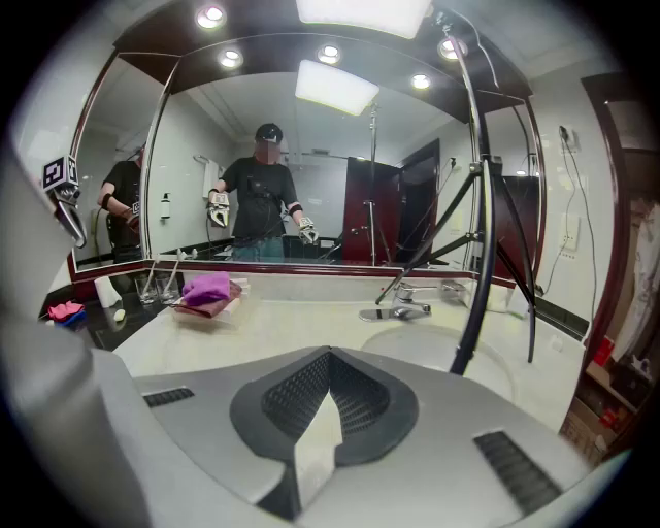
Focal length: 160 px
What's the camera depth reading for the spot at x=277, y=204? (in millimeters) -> approximately 1118 mm
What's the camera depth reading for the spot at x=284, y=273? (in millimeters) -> approximately 496 mm
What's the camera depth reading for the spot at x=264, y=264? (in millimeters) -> approximately 493 mm
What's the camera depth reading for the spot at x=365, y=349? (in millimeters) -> approximately 333 mm
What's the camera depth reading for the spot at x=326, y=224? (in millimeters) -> approximately 2537 mm
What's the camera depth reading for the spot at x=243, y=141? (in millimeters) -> approximately 1463 mm
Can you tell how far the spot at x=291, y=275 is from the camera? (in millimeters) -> approximately 501 mm
